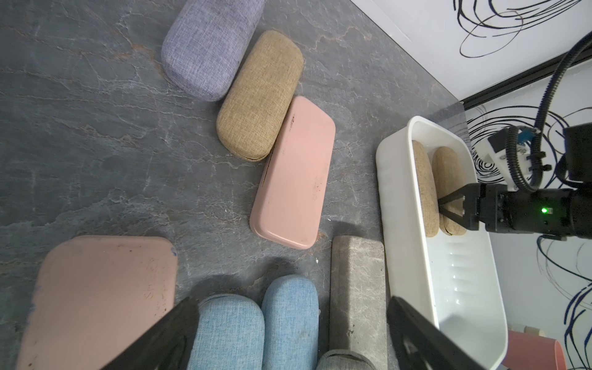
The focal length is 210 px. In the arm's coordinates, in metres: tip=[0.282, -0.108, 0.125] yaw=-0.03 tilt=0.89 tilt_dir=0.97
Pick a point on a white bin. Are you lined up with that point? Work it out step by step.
White bin: pixel (442, 274)
Spot straight below the gripper: (222, 273)
Offset right in the picture: about 0.425 m
Offset up in the picture: about -0.032 m
Picture right, in the arm's axes = (cos(yaw), sin(yaw)) = (cos(-0.03), sin(-0.03)) = (1.000, -0.030)
Picture up, in the arm's axes = (-sin(yaw), cos(yaw)) = (0.030, 1.000)
Move = offset right * picture right + offset up * picture up = 0.425 * (1.000, -0.030) + (-0.032) * (0.030, 1.000) = (0.424, -0.045) m
New position = tip + move = (0.282, -0.108) + (0.424, -0.045) = (0.706, -0.153) m
Distance to move = sqrt(0.424^2 + (-0.045)^2) = 0.426 m
Lined up (within 0.02 m)? 0.426 >= 0.02, so no
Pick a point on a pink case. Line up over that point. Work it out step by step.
Pink case: pixel (286, 211)
Spot straight below the gripper: (222, 273)
Offset right in the picture: about 0.050 m
Offset up in the picture: about 0.055 m
Picture right, in the arm's axes = (cos(yaw), sin(yaw)) = (cos(-0.03), sin(-0.03)) = (1.000, -0.030)
Picture up, in the arm's axes = (-sin(yaw), cos(yaw)) = (0.030, 1.000)
Move = offset right * picture right + offset up * picture up = 0.050 * (1.000, -0.030) + 0.055 * (0.030, 1.000) = (0.052, 0.053) m
New position = tip + move = (0.282, -0.108) + (0.052, 0.053) = (0.334, -0.055) m
Distance to move = sqrt(0.052^2 + 0.053^2) = 0.074 m
Lined up already (within 0.02 m)? 0.074 >= 0.02, so no
